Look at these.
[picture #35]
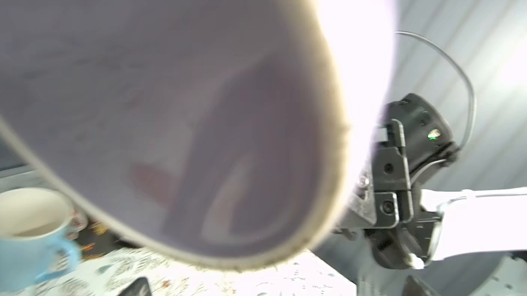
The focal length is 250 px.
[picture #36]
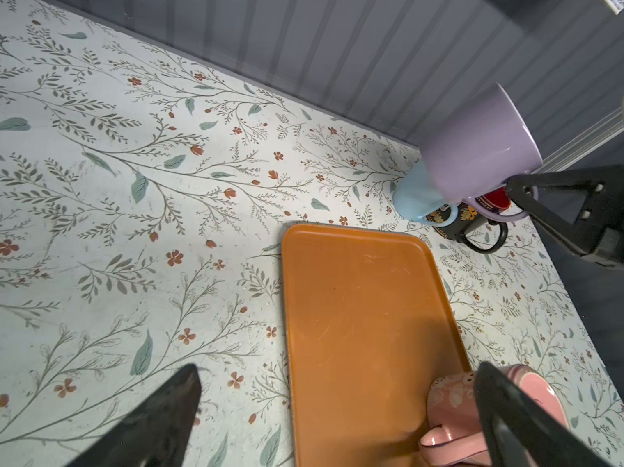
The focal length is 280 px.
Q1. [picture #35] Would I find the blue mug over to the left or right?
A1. left

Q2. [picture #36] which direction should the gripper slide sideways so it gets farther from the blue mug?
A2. left

